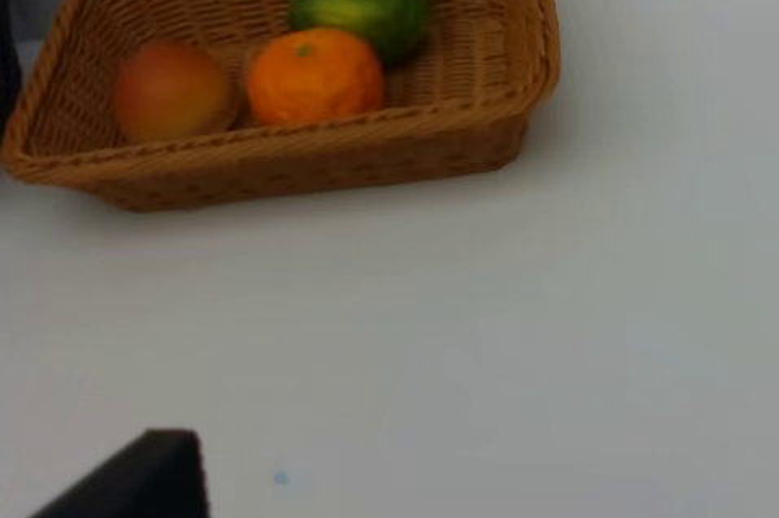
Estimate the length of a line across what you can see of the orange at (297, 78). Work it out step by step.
Real size ≈ 7.3 cm
Endpoints: (246, 87), (380, 65)
Apparent size = sqrt((380 - 246)^2 + (87 - 65)^2) = 136 px
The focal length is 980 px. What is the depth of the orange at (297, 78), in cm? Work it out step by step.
Distance = focal length * real size / apparent size = 980 * 7.3 / 136 = 52.6 cm
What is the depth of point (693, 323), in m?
0.461
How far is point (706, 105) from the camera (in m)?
0.564
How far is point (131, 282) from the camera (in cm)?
52.8
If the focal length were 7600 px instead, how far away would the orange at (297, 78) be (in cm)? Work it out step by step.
Distance = focal length * real size / apparent size = 7600 * 7.3 / 136 = 407.9 cm
